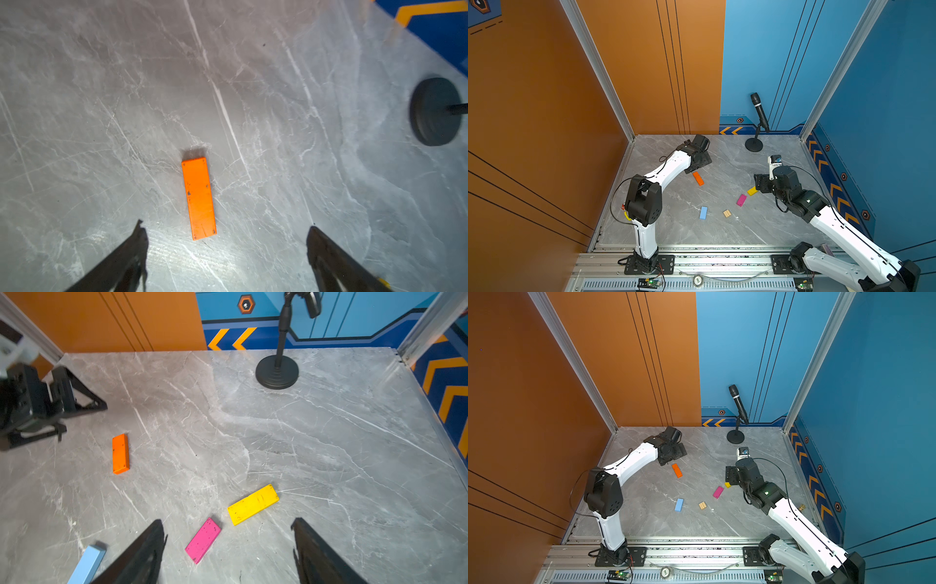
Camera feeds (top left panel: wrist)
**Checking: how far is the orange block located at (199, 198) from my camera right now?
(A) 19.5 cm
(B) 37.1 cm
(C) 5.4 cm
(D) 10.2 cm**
(A)

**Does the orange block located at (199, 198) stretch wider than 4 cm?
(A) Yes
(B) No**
(B)

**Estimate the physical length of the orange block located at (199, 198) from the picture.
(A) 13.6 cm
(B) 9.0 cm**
(B)

